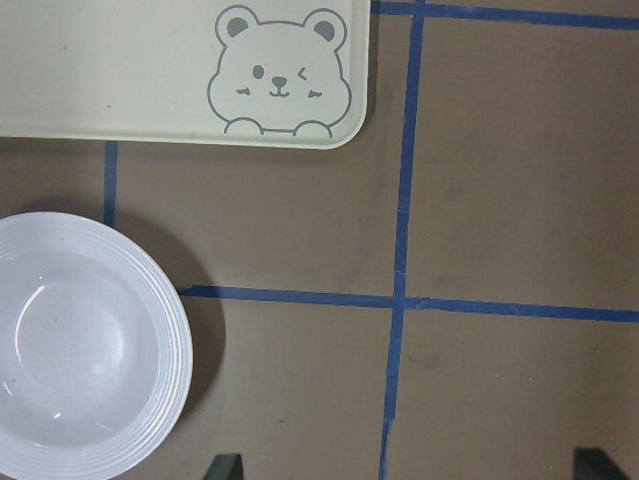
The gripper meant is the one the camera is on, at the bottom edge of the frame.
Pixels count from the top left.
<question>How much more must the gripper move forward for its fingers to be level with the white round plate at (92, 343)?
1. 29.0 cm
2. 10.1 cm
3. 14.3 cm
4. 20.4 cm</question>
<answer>1</answer>
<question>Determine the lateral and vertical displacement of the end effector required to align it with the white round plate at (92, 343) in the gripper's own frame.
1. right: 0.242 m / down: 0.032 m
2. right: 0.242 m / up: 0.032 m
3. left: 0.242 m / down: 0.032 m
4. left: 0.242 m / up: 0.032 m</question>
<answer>3</answer>
